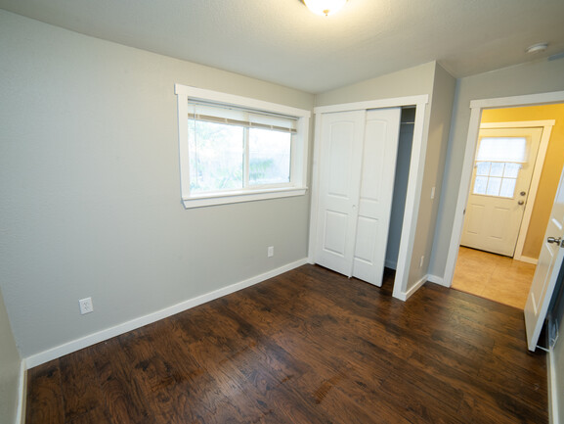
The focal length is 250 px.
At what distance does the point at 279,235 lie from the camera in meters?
3.11

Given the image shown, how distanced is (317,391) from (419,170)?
2027 millimetres

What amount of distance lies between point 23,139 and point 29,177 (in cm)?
23

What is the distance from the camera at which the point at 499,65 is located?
226 cm

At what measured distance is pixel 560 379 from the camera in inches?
57.5

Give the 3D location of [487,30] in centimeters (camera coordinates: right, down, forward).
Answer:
(135, -118, 163)

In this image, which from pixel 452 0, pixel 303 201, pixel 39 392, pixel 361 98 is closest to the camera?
pixel 452 0

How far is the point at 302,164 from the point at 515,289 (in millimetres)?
2937

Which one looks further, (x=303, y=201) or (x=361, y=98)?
(x=303, y=201)

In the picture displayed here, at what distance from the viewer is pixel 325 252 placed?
3377mm

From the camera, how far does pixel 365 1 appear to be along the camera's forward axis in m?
1.33

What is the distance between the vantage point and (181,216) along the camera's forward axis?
2.26 meters

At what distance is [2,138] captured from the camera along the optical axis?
147 cm

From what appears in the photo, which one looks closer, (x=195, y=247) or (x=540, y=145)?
(x=195, y=247)

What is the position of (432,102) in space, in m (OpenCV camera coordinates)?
(1.36, -0.99, 2.26)

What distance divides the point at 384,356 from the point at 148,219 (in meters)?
2.13

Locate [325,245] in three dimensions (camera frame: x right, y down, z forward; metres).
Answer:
(0.58, 0.44, 3.36)

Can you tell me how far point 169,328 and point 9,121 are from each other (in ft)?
5.78

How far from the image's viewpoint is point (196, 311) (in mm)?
2400

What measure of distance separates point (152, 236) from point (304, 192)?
1.83 meters

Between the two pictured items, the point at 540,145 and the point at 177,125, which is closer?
the point at 177,125

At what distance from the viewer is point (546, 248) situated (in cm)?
206

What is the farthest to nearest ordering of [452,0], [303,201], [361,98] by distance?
1. [303,201]
2. [361,98]
3. [452,0]
